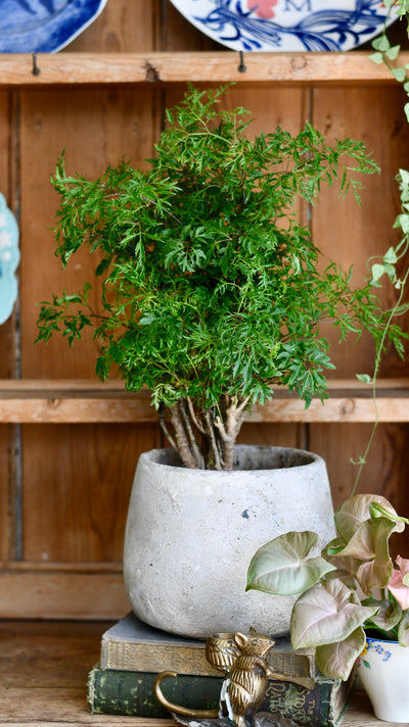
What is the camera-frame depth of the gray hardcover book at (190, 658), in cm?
136.0
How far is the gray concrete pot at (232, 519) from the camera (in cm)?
134.9
